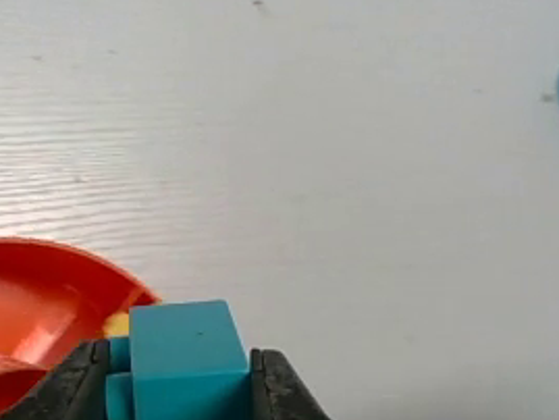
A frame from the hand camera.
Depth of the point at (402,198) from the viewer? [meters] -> around 0.474 meters
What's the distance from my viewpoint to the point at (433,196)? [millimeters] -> around 485 millimeters
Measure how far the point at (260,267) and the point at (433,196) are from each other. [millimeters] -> around 121 millimeters
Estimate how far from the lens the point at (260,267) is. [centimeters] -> around 42.5 centimeters
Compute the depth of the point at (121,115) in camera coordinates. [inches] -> around 15.8 inches
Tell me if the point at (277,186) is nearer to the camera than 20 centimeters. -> no
